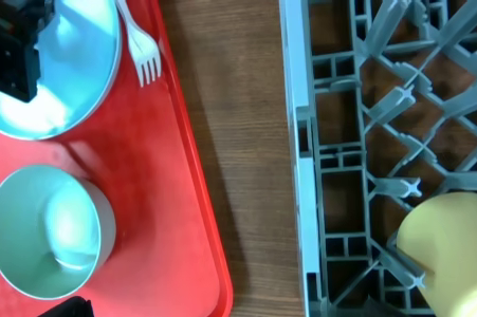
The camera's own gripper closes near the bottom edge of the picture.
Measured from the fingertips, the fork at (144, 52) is 0.28 m away.
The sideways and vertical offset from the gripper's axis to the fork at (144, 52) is 0.08 m to the left and 0.06 m up.
